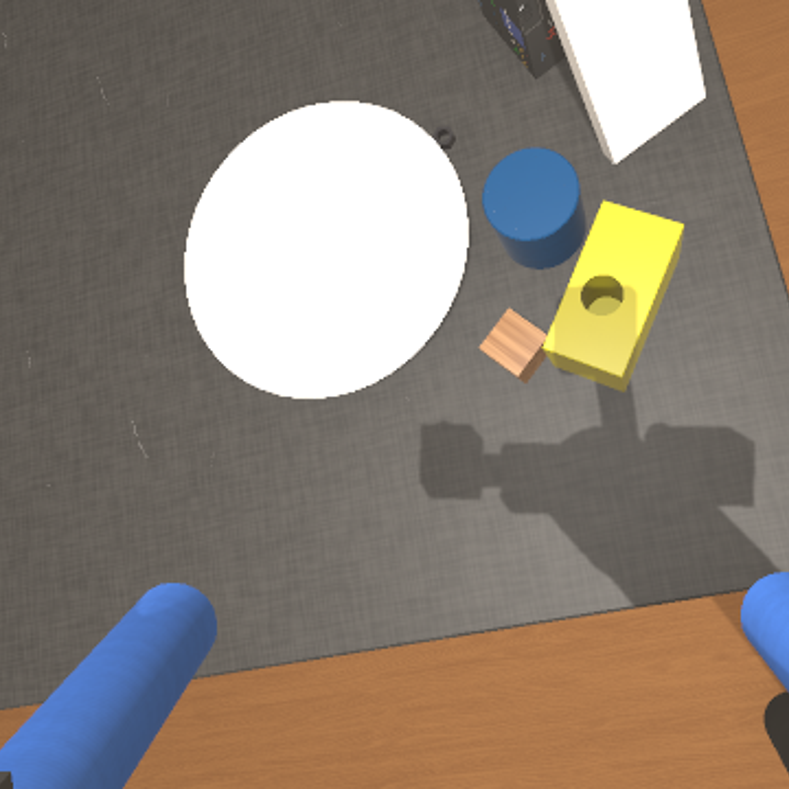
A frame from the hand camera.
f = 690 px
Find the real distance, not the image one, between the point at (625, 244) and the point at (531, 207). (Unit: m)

0.056 m

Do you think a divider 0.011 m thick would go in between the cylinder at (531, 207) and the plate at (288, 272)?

yes

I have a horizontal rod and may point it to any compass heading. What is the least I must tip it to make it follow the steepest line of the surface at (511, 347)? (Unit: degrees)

0°

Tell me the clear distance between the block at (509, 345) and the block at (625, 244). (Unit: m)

0.004 m

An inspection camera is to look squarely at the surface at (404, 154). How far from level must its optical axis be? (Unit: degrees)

67°

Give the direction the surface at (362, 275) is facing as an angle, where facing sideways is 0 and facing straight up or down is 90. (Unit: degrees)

90°

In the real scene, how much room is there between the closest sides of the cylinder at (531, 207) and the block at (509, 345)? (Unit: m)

0.033 m

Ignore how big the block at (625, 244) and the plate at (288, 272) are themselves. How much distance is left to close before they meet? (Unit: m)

0.070 m

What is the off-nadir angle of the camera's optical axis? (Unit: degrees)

22°

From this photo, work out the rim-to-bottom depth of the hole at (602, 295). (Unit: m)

0.043 m

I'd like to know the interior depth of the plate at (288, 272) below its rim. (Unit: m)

0.012 m

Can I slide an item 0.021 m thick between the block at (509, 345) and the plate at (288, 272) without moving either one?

yes

